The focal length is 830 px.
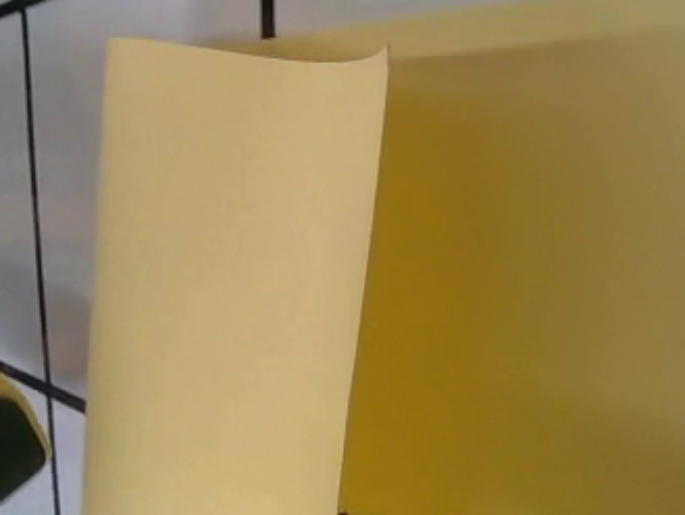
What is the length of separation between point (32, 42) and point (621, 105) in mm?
160

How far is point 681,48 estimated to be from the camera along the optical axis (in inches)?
3.33

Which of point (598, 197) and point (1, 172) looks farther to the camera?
point (1, 172)

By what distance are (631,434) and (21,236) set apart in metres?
0.176

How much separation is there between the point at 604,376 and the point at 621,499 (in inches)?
0.56

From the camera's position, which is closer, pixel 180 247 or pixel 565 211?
pixel 565 211

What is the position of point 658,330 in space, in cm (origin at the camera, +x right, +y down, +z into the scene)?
(3.4, 0.8, 8.9)

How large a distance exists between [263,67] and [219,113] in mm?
11

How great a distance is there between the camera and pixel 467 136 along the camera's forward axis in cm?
10.6

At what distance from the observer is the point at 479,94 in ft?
0.341

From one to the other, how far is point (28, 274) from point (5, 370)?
0.126 ft

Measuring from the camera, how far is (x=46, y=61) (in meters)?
0.196

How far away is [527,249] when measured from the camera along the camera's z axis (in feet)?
0.331

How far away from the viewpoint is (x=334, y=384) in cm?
11.0

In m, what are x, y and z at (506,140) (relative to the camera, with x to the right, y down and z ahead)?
(0.020, -0.014, 0.102)

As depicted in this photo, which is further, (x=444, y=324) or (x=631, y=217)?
(x=444, y=324)

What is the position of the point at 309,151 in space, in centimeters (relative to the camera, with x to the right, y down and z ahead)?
(-0.4, -1.4, 11.0)

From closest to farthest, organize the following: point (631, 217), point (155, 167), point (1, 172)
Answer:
point (631, 217)
point (155, 167)
point (1, 172)

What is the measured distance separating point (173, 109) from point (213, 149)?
0.012 metres

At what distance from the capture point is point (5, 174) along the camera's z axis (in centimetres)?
22.4

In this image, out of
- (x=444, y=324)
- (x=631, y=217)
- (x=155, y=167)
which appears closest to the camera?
(x=631, y=217)

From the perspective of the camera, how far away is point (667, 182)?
0.087m

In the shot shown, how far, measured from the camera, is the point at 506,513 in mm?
107
